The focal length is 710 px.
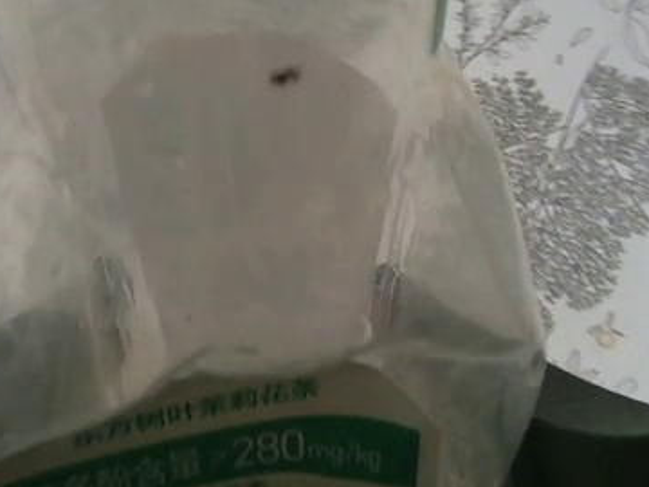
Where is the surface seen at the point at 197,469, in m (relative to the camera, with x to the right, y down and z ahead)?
(-0.014, 0.024, 0.077)

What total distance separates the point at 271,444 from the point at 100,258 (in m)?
0.028

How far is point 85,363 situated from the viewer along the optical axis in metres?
0.074

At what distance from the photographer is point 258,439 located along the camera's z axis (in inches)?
3.03

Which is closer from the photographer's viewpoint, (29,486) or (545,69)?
(29,486)

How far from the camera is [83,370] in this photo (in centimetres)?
7.4

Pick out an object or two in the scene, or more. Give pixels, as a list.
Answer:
- slim clear bottle (215,293)

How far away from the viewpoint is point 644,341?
269 millimetres

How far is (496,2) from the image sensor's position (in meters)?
0.289

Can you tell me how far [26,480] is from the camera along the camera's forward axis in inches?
2.91

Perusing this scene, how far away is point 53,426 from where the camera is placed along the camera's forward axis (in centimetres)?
7.3

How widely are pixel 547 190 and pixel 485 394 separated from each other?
21.0 centimetres

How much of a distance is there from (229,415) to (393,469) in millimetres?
20

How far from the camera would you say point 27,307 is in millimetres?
76

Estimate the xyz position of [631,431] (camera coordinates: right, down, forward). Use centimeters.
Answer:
(2.4, 1.5, 6.0)

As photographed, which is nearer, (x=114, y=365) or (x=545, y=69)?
(x=114, y=365)

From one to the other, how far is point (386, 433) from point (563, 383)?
0.023m
